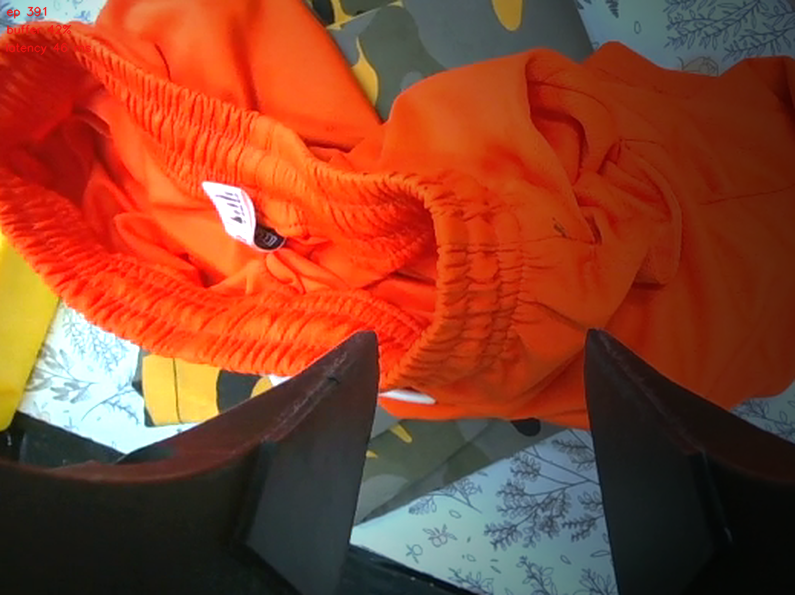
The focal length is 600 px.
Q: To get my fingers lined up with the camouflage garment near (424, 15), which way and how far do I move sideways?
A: 3.0 cm to the left
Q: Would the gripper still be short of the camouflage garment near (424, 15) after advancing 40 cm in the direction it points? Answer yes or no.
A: No
